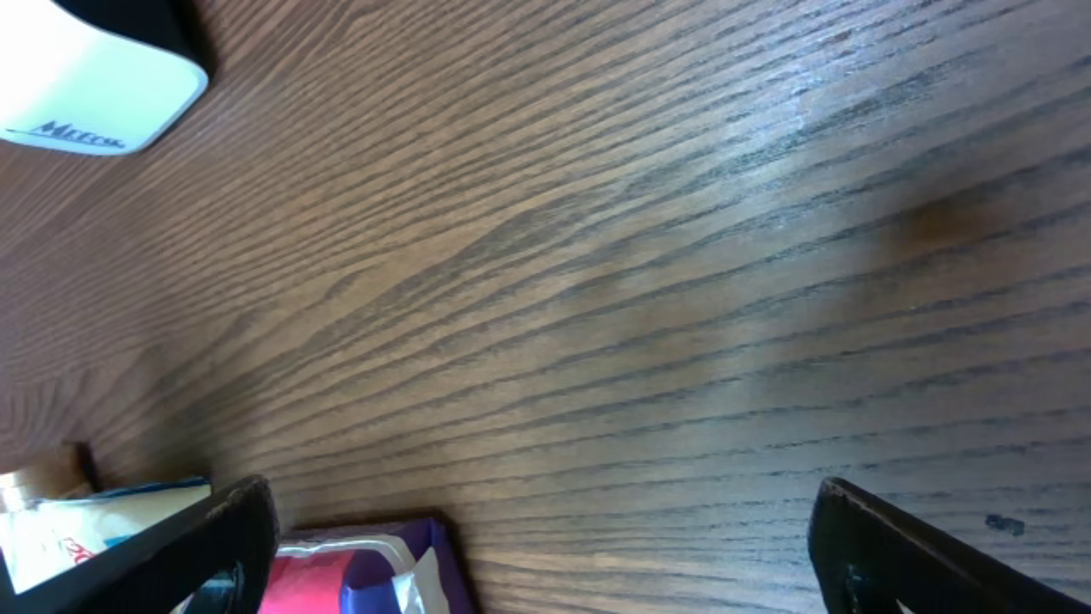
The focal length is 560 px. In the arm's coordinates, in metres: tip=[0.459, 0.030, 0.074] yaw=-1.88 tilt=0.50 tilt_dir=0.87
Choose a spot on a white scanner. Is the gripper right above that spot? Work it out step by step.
White scanner: at (104, 77)
Spot straight below the gripper: (663, 363)
Gap right in the picture ≈ -0.210 m
Gap up in the picture ≈ 0.089 m
Picture right, in the arm's axes = (cos(yaw), sin(yaw)) = (cos(-1.88), sin(-1.88)) = (-0.304, -0.953)
Picture up, in the arm's axes = (-sin(yaw), cos(yaw)) = (0.953, -0.304)
Move = gap right · picture right + gap up · picture up = -0.210 · (-0.304, -0.953) + 0.089 · (0.953, -0.304) = (0.149, 0.173) m
Target = tip + move = (0.459, 0.030) + (0.149, 0.173) = (0.608, 0.203) m
Length of the move = √(0.149² + 0.173²) = 0.228 m
Lined up (within 0.02 m)? 0.228 ≥ 0.02, so no
